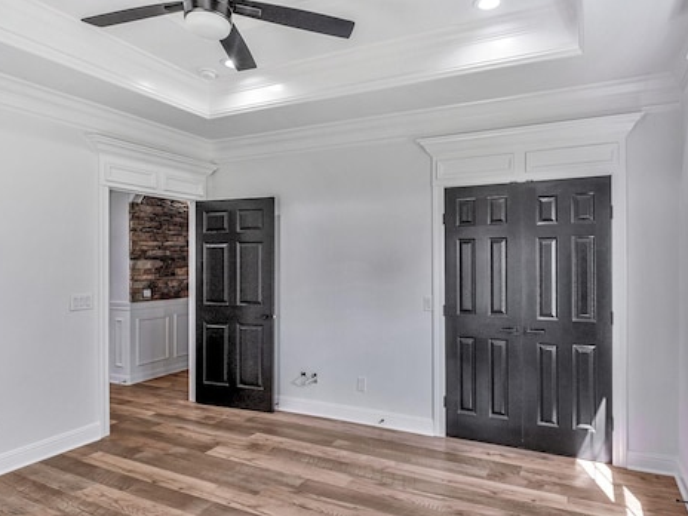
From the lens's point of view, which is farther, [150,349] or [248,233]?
[150,349]

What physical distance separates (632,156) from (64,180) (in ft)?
13.6

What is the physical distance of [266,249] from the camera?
4418 mm

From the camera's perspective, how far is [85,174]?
12.5ft

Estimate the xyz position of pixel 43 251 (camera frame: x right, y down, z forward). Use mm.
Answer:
(-2164, -50, 3557)

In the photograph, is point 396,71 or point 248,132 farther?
point 248,132

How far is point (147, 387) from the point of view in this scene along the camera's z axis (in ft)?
17.8

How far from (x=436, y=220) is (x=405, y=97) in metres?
0.99

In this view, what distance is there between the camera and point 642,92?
3.00 metres

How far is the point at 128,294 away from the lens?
18.7 ft

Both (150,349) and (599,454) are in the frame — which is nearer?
(599,454)

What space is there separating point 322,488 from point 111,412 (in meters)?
2.58

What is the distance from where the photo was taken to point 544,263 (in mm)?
3300

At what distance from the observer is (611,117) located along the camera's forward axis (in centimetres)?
307

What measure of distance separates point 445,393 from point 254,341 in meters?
1.88

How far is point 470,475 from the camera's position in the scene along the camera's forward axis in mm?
3025

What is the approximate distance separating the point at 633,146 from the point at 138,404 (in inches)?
195

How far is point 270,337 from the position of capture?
14.5 feet

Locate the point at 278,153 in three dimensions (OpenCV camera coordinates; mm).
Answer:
(-618, -1004, 4499)

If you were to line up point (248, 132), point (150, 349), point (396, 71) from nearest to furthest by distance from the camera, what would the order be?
point (396, 71)
point (248, 132)
point (150, 349)

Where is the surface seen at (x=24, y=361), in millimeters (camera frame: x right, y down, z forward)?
(-2231, 724, 3461)

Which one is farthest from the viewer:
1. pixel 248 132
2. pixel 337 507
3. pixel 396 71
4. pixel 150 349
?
pixel 150 349

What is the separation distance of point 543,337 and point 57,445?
3689 millimetres
